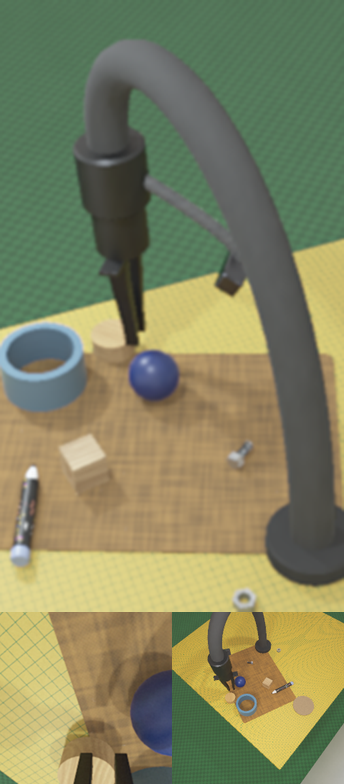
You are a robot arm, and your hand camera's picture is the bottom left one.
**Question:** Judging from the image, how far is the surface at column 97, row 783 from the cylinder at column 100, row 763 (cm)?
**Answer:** 2.4 cm

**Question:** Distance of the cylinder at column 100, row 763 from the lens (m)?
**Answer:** 0.171 m

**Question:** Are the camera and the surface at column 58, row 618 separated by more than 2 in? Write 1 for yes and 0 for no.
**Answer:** 1

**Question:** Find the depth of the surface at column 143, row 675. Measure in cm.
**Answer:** 15.7 cm

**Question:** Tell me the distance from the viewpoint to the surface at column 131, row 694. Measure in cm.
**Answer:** 16.5 cm

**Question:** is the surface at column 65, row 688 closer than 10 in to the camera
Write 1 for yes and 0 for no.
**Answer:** 1

